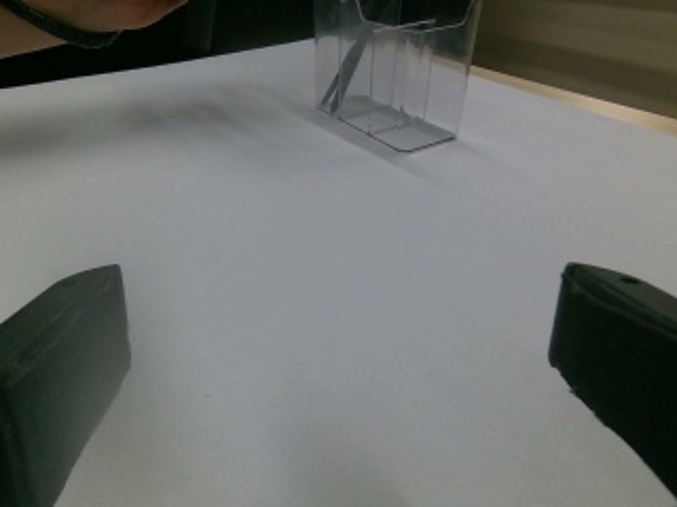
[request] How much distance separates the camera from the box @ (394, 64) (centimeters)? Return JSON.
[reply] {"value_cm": 31.9}
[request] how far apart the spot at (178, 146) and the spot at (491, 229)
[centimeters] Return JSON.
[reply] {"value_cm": 24.4}
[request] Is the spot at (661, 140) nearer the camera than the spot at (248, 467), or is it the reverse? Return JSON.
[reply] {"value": "spot at (248, 467)"}
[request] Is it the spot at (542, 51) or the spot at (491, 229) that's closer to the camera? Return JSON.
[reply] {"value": "spot at (491, 229)"}
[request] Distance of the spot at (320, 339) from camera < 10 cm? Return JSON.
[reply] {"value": false}
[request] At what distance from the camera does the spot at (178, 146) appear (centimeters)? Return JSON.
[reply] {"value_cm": 36.0}
